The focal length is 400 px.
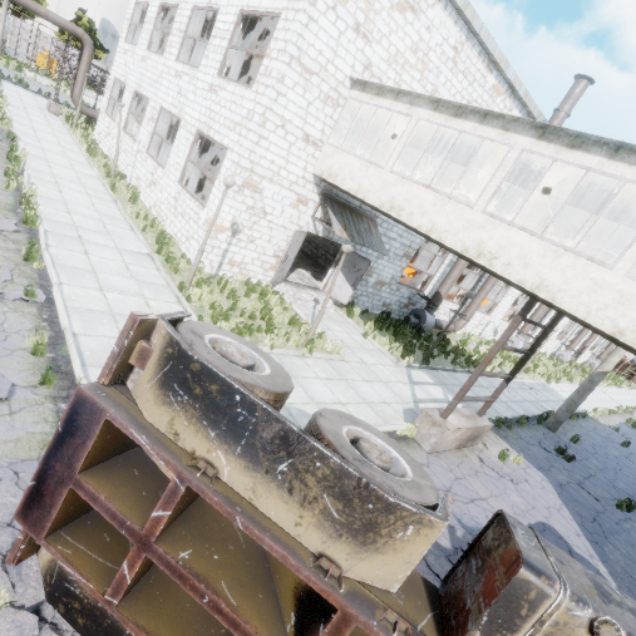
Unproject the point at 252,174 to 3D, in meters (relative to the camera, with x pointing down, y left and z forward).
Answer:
(-4.52, 2.11, 12.94)

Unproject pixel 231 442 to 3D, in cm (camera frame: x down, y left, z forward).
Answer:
(96, 67, 300)

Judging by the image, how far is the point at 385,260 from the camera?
1899 cm

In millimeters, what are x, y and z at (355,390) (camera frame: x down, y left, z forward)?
(2079, -1038, 11295)

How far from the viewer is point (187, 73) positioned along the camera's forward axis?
53.2ft

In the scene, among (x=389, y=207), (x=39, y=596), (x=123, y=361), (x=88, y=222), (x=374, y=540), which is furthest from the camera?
(x=88, y=222)

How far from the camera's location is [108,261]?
10762 mm

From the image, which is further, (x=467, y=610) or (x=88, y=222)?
(x=88, y=222)

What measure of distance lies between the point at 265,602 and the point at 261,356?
2.16 meters

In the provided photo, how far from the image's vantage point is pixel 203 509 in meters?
3.53

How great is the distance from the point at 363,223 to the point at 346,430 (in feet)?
43.6

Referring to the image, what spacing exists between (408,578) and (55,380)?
5.67 metres

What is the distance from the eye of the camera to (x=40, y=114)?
2391 cm

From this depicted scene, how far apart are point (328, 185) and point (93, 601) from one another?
544 inches

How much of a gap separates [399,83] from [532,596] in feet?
50.3

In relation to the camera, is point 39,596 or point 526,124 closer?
point 39,596

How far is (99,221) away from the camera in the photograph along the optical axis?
13.1 metres

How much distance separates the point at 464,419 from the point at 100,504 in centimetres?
993

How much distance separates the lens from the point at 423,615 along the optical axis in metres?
2.91

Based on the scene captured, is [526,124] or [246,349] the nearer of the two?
[246,349]

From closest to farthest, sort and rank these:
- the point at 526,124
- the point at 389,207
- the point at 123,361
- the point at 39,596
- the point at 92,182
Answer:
the point at 123,361
the point at 39,596
the point at 526,124
the point at 389,207
the point at 92,182

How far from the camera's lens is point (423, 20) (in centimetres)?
1355

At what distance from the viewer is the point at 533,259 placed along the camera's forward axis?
878cm
